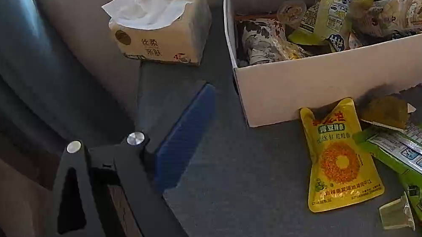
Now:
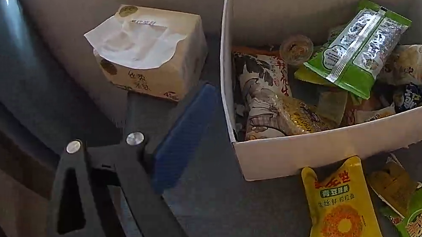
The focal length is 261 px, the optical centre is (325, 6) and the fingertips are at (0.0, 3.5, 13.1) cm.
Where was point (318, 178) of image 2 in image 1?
[316, 118]
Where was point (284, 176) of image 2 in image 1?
[284, 121]
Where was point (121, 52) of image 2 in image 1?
[135, 19]
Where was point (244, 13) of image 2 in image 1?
out of view
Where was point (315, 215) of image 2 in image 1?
[314, 154]
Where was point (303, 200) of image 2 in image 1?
[303, 142]
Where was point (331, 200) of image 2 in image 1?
[328, 136]
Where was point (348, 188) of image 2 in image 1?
[343, 126]
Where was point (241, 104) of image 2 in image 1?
[243, 60]
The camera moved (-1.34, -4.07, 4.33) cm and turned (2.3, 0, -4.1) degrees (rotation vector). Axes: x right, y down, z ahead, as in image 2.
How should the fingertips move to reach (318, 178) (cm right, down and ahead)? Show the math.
Same point in image 1: (316, 118)
Lens distortion: too large to triangulate
Depth ≈ 23.0 cm
Right of the camera ≈ -0.7 cm
Down from the camera ≈ 17.9 cm
Offset = (right, down, depth) - fingertips = (-0.7, 17.9, 23.0) - (0.0, 3.5, 13.1) = (-0.7, 14.4, 9.9) cm
Between the fingers? no
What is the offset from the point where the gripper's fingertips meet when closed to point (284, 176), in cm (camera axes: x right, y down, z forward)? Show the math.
Same point in image 1: (284, 121)
Lens distortion: too large to triangulate
Depth ≈ 23.8 cm
Right of the camera ≈ -4.5 cm
Down from the camera ≈ 18.5 cm
Offset = (right, down, depth) - fingertips = (-4.5, 18.5, 23.8) - (0.0, 3.5, 13.1) = (-4.5, 15.0, 10.7) cm
Between the fingers? no
